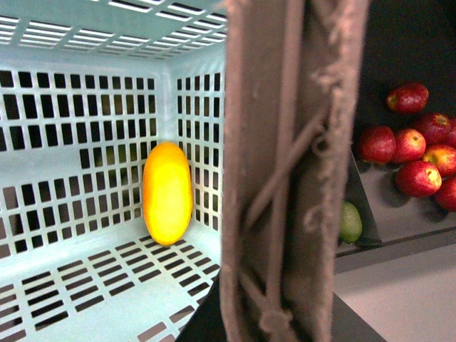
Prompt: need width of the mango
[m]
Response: 0.052m

